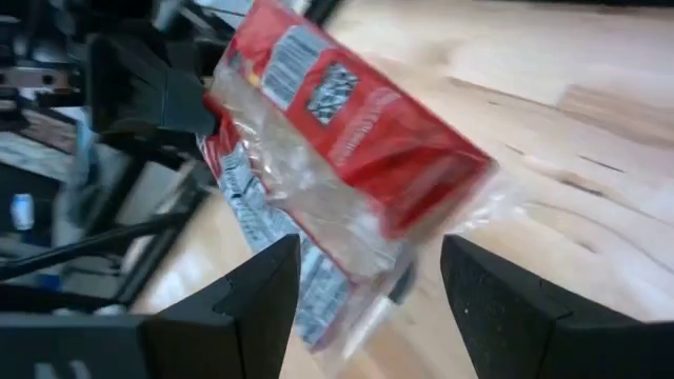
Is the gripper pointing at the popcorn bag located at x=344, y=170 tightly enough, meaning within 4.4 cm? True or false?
True
